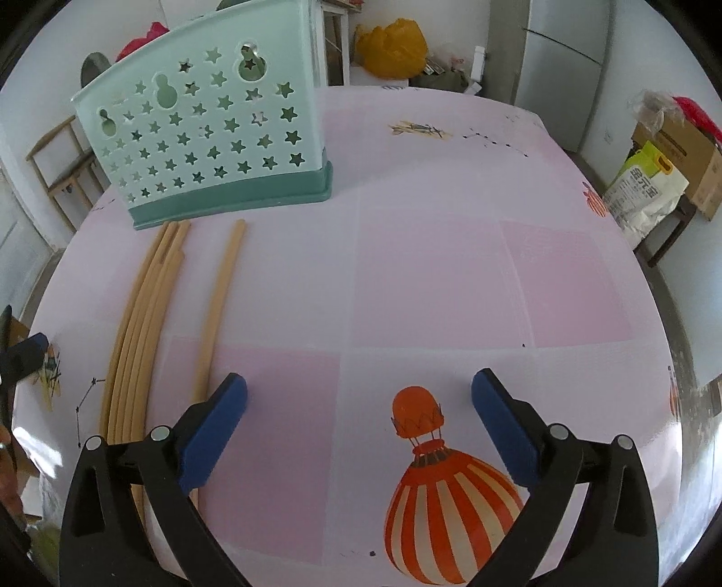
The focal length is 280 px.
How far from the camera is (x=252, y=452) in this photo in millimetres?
98

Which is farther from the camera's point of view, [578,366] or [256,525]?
[578,366]

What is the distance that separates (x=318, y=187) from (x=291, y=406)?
0.139 meters

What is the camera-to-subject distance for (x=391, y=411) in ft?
0.356

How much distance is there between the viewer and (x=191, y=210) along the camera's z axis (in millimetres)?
182

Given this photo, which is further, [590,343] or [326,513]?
[590,343]

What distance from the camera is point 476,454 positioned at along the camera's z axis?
0.095 metres

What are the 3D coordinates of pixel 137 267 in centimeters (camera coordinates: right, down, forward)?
(-16.6, -2.3, 16.0)

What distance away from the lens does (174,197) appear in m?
0.169

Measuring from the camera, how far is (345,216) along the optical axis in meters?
0.174

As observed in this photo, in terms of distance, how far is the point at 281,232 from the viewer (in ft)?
0.554

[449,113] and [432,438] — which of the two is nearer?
[432,438]

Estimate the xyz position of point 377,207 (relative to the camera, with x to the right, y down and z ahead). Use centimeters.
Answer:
(1.3, -6.1, 17.9)

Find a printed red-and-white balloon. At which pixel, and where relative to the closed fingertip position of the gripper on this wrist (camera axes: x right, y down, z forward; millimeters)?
(432, 487), offset (29, 38, -40)

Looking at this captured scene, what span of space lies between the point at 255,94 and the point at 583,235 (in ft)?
0.831

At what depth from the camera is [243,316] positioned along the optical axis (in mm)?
136

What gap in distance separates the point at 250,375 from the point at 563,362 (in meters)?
0.157

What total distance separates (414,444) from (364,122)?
1.012ft
